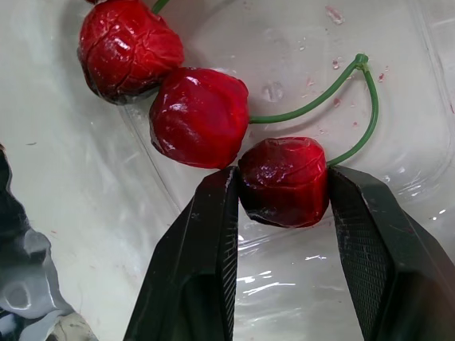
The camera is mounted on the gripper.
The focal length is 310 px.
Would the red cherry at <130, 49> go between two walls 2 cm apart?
No.

